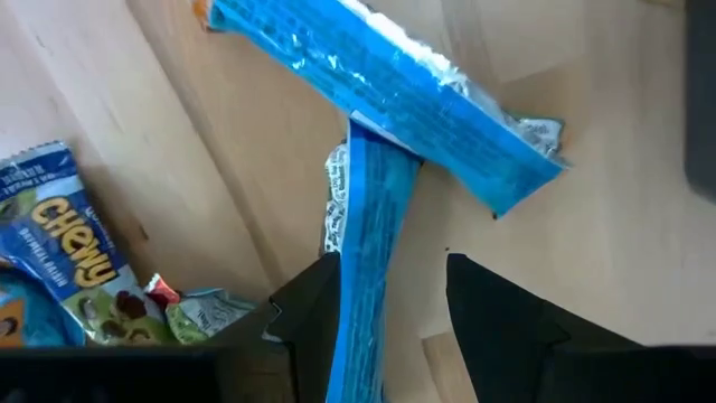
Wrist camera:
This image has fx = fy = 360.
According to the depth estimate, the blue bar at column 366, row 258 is 12 cm from the camera.
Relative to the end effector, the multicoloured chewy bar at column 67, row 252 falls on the left.
